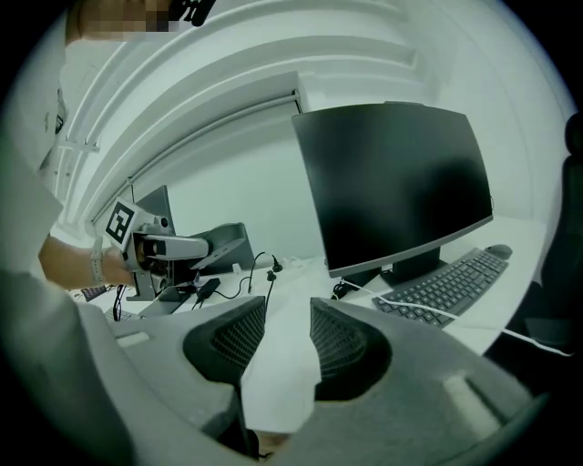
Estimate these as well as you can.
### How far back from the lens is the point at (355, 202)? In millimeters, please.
Looks like 223 mm.

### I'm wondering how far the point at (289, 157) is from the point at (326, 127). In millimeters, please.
About 647 mm.

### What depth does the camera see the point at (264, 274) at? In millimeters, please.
It's 578 mm away.

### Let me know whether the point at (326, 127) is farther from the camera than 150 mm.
Yep.

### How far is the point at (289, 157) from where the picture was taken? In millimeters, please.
Roughly 799 mm from the viewpoint.

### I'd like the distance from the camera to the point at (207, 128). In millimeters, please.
Close to 765 mm.

